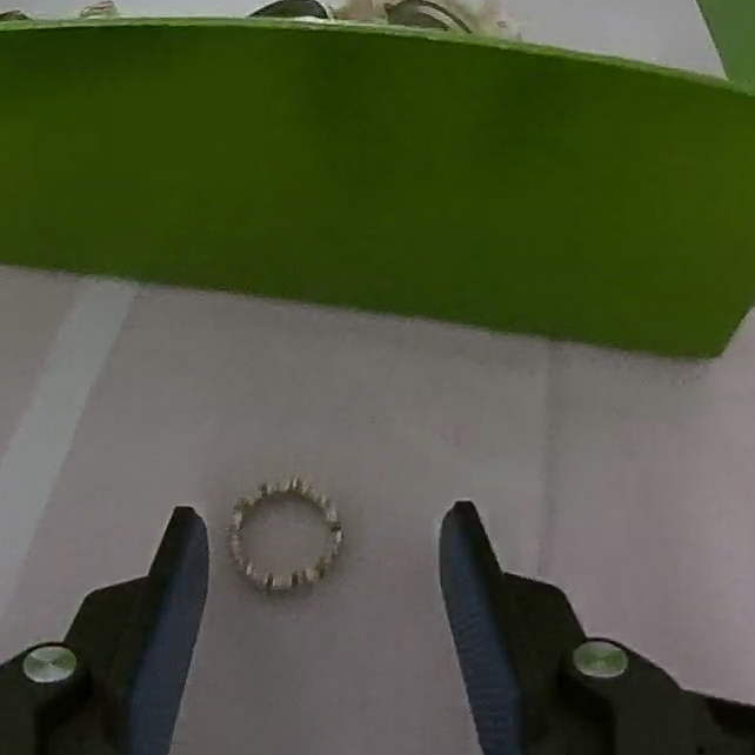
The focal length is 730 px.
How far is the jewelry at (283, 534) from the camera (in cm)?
14.2
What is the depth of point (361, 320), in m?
0.17
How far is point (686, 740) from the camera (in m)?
0.06
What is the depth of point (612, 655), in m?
0.08
